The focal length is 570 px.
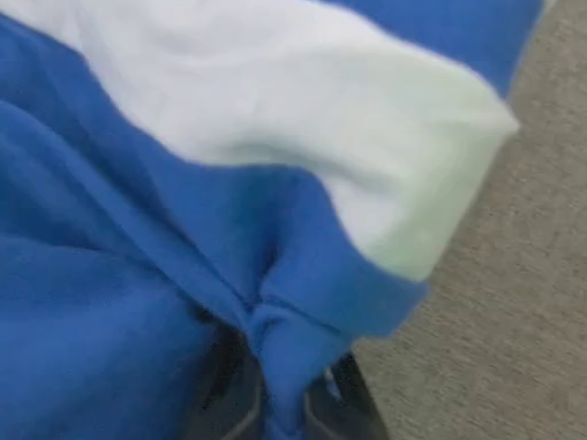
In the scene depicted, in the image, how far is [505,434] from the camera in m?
0.160

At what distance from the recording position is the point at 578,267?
0.168 m

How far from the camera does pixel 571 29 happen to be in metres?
0.176

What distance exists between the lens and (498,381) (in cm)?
16.1

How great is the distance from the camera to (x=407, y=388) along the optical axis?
0.511 ft

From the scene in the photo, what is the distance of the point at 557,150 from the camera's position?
0.170 meters
